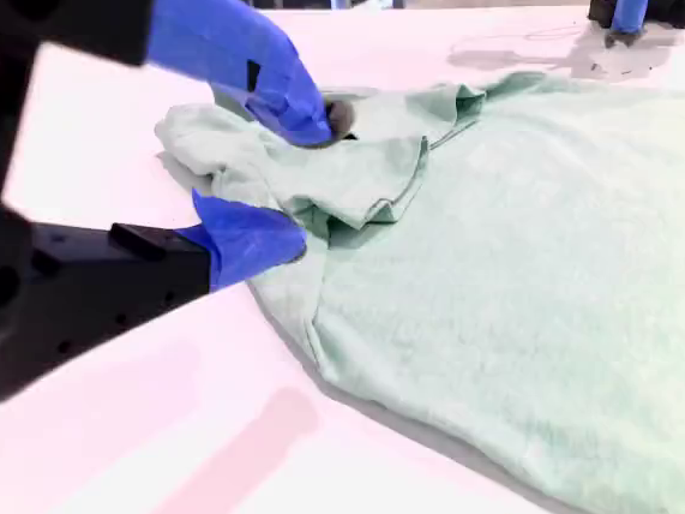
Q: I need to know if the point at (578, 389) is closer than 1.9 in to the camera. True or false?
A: false
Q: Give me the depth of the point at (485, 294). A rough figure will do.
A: The depth is 6 in.
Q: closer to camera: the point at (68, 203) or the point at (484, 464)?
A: Should be the point at (484, 464).
